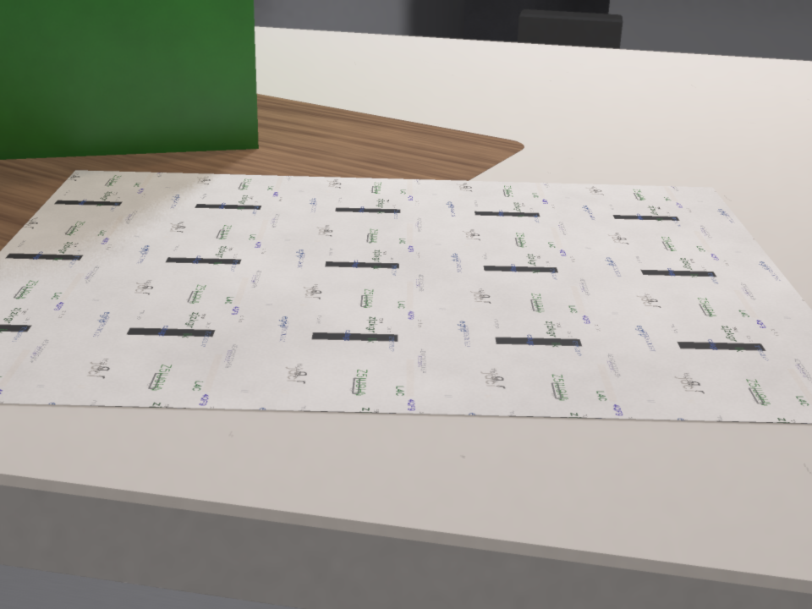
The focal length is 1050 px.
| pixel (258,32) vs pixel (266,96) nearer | pixel (266,96) |
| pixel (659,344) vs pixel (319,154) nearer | pixel (659,344) |
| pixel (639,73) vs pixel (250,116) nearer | pixel (250,116) |
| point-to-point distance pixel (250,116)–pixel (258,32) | 30.5 centimeters |
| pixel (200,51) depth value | 49.9 centimeters |
